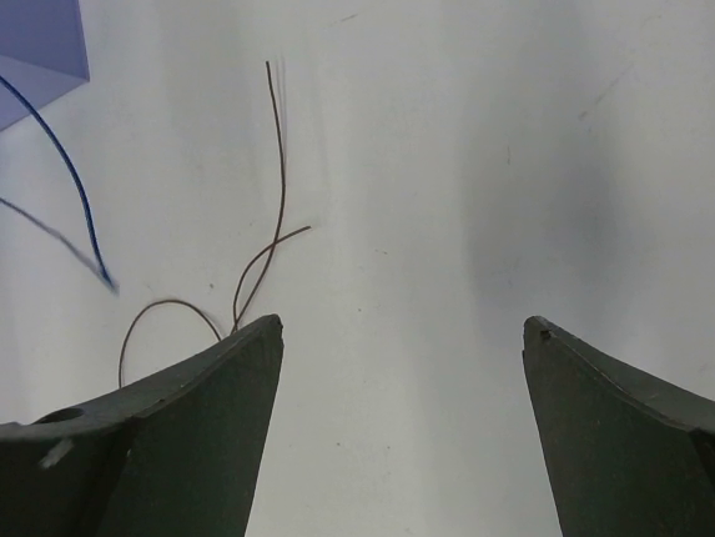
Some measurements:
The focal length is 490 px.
Query: How far the fingers are from the purple bin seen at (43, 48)?
Result: 40.7 cm.
